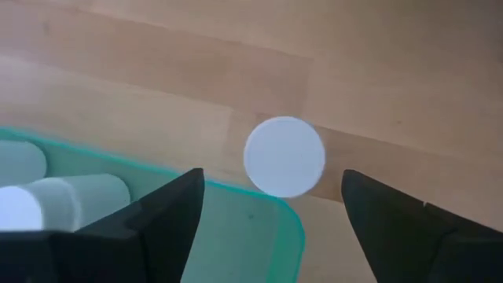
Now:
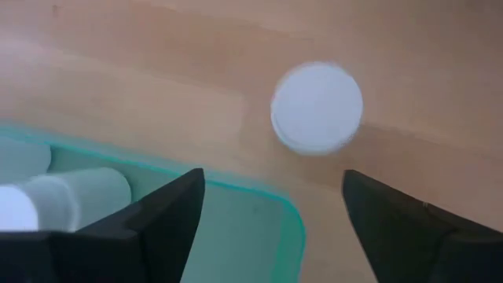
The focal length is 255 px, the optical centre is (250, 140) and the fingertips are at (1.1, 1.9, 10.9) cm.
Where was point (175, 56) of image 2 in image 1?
[164, 71]
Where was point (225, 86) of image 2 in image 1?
[213, 99]
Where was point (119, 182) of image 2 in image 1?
[118, 186]
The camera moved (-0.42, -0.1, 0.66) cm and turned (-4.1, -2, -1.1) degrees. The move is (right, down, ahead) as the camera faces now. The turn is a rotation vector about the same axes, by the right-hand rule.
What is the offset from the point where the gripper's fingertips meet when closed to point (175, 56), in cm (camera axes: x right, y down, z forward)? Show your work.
In image 1: (164, 71)
Lens distortion: small
With the camera's turn undone = (164, 71) rotated by (4.1, 2, 1.1) degrees = (174, 50)
Parallax in y = 50 − 56 = -6 px, too small to triangulate
Estimated depth ≈ 18.5 cm
Right of the camera = (x − centre x) × depth / focal length = (175 − 250) × 18.5 / 255 = -5.4 cm
Down from the camera = (y − centre y) × depth / focal length = (56 − 140) × 18.5 / 255 = -6.1 cm
Offset = (right, down, depth) − fingertips = (-5.4, -6.1, 18.5) − (1.1, 1.9, 10.9) = (-6.5, -8.0, 7.6) cm
Would closing now pinch that exact spot? no
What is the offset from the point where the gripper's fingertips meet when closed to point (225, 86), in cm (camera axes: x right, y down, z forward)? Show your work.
In image 1: (213, 99)
Lens distortion: small
With the camera's turn undone = (213, 99) rotated by (4.1, 2, 1.1) degrees = (223, 80)
Parallax in y = 80 − 86 = -6 px, too small to triangulate
Estimated depth ≈ 18.0 cm
Right of the camera = (x − centre x) × depth / focal length = (225 − 250) × 18.0 / 255 = -1.8 cm
Down from the camera = (y − centre y) × depth / focal length = (86 − 140) × 18.0 / 255 = -3.8 cm
Offset = (right, down, depth) − fingertips = (-1.8, -3.8, 18.0) − (1.1, 1.9, 10.9) = (-2.9, -5.7, 7.1) cm
Would closing now pinch that exact spot? no
